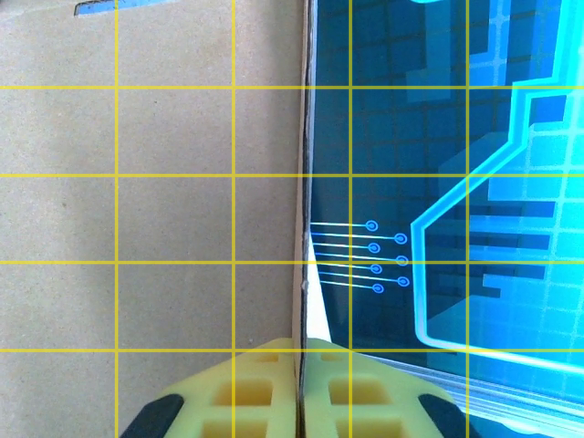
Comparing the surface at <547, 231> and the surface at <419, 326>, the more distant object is the surface at <419, 326>.
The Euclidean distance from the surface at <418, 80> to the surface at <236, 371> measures 39.6 centimetres.
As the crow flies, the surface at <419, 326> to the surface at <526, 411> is 18.3 centimetres.
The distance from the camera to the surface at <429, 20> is 35.7 centimetres.
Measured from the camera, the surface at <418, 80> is 38.9 centimetres away.
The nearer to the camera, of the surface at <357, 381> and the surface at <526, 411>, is the surface at <357, 381>.
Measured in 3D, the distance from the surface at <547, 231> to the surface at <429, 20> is 26.8 centimetres.
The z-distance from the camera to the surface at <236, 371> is 7.2 centimetres.
